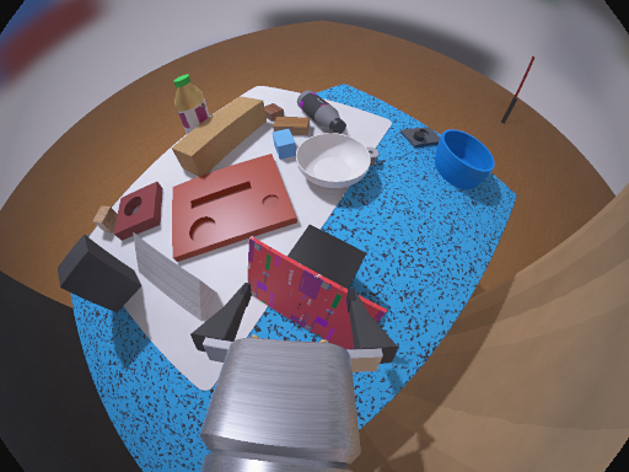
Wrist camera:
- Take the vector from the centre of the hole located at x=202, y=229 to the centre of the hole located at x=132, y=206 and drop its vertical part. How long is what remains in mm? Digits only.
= 163
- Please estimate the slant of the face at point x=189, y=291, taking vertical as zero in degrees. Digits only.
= 38
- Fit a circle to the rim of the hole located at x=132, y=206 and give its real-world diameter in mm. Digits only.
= 42
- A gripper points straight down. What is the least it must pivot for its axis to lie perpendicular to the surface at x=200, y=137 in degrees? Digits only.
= 1
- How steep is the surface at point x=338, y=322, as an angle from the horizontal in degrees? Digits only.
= 64
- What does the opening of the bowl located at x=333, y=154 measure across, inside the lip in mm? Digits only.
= 110
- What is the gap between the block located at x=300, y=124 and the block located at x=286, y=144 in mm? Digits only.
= 19
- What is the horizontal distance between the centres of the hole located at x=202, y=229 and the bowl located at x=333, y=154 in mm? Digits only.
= 219
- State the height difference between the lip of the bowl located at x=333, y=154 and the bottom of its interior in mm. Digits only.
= 33
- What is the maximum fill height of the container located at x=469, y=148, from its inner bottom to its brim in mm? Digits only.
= 52
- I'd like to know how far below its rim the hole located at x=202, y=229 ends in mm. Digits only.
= 9
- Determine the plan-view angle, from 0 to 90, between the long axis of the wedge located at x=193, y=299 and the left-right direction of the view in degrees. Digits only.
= 25
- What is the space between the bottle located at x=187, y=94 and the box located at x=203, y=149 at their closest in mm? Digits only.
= 9
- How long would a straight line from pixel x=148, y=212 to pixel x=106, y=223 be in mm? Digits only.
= 102
